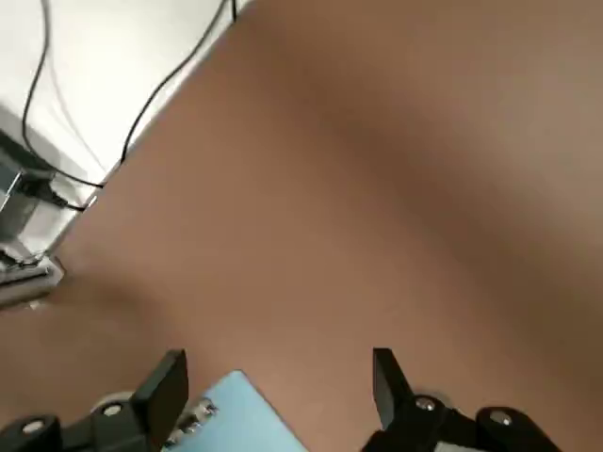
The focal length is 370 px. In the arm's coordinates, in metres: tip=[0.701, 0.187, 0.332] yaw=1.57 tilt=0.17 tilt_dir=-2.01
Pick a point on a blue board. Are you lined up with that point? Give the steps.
Blue board: at (236, 420)
Where the gripper would land: (334, 258)
Offset right in the image ≈ -0.131 m
Offset up in the image ≈ -0.218 m
Image right, in the arm's axes = (cos(yaw), sin(yaw)) = (cos(1.57), sin(1.57)) = (0.001, 1.000)
Image up, in the arm's axes = (-sin(yaw), cos(yaw)) = (-1.000, 0.001)
Move = offset right × image right + offset up × image up = -0.131 × (0.001, 1.000) + (-0.218) × (-1.000, 0.001) = (0.218, -0.131) m
New position = tip + move = (0.701, 0.187) + (0.218, -0.131) = (0.919, 0.056) m
Length of the move = √(0.218² + (-0.131)²) = 0.254 m
Lined up (within 0.02 m)? 0.254 ≥ 0.02, so no
